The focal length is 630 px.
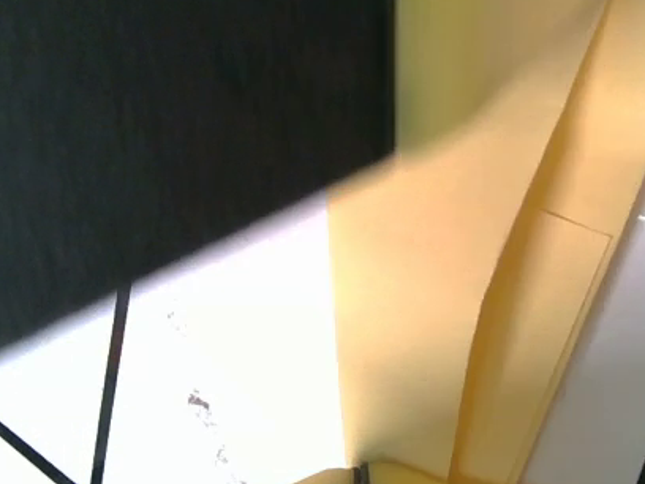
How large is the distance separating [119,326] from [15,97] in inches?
4.08

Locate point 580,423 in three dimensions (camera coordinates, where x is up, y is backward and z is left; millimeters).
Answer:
(-23, -77, -33)

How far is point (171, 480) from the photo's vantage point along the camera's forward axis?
0.12m

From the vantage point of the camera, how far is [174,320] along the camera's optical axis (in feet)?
0.40

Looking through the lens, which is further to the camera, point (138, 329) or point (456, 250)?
point (138, 329)

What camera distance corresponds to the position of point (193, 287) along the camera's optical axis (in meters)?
0.12

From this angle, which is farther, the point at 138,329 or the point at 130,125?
the point at 138,329

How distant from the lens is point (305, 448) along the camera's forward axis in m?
0.10

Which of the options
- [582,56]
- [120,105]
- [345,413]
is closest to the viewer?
[120,105]

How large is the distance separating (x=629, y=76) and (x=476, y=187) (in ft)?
0.07

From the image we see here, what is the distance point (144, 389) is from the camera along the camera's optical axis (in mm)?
126

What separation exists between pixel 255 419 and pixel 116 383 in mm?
39

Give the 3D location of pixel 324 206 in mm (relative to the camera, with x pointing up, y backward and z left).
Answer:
(5, -98, 0)

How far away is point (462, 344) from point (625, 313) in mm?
21

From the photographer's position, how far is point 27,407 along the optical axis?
0.15 metres

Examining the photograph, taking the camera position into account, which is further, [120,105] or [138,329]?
[138,329]

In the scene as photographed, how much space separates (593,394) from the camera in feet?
0.25

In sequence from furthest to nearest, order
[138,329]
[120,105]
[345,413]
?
[138,329] > [345,413] > [120,105]

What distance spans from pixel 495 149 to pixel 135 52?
0.05m

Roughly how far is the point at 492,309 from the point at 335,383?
0.03 meters

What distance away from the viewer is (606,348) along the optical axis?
75mm

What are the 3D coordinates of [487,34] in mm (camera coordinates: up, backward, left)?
(26, -77, -20)

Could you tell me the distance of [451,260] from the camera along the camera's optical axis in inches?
3.22
